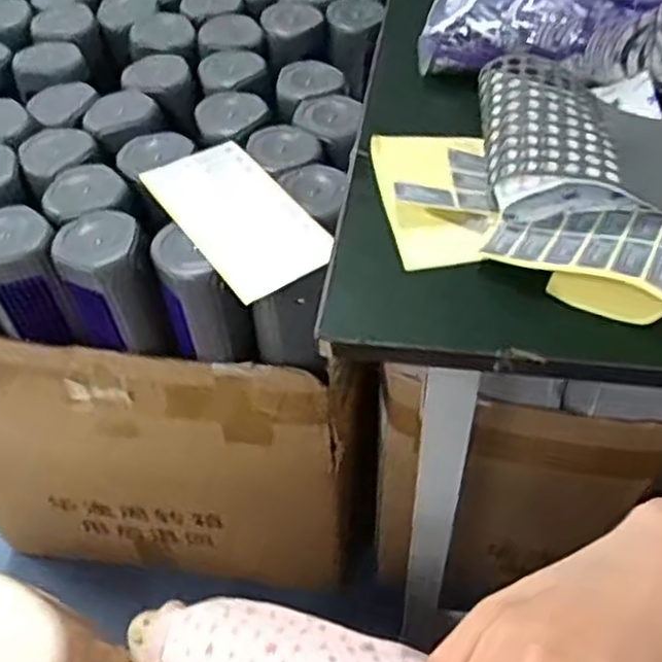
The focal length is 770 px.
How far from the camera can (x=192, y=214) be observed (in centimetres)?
72.8

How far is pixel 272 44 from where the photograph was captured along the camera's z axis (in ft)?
3.23

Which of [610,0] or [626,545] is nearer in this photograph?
[626,545]

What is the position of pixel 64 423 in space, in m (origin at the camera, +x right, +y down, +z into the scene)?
(-0.298, 0.104, 0.866)

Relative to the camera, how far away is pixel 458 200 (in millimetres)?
539

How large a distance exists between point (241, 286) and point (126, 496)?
0.44m

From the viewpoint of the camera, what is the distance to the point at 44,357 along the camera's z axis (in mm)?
796

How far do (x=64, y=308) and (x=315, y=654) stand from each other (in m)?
0.41

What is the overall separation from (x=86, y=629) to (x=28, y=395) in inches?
13.06

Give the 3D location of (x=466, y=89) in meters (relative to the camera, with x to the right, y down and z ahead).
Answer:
(0.117, -0.208, 0.667)

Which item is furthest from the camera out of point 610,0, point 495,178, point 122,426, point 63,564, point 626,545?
point 63,564

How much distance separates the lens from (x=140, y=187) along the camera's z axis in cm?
76.5

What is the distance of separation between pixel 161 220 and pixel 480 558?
22.52 inches

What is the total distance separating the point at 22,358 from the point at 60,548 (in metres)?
0.46

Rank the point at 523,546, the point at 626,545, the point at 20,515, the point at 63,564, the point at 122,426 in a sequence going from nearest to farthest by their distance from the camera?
the point at 626,545
the point at 122,426
the point at 523,546
the point at 20,515
the point at 63,564

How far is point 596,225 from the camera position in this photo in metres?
0.52

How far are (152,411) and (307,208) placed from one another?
0.28 metres

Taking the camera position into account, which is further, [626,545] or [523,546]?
[523,546]

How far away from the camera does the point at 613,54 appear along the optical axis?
619mm

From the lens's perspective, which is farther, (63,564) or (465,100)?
(63,564)

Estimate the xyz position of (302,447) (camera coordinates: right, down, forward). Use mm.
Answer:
(-32, 128, 845)

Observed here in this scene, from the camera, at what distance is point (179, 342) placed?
0.75 meters

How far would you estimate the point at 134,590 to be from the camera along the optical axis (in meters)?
1.19
